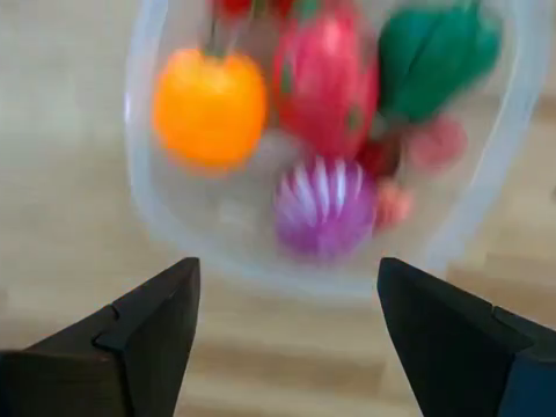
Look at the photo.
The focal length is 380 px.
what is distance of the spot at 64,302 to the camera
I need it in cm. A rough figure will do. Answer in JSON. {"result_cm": 25}
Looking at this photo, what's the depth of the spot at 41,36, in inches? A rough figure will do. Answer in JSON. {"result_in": 8}
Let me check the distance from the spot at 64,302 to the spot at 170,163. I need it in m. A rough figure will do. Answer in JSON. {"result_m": 0.13}
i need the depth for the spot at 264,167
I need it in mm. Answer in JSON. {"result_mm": 216}
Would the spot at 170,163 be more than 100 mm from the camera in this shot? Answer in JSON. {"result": true}
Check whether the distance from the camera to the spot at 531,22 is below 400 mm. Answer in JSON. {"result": true}
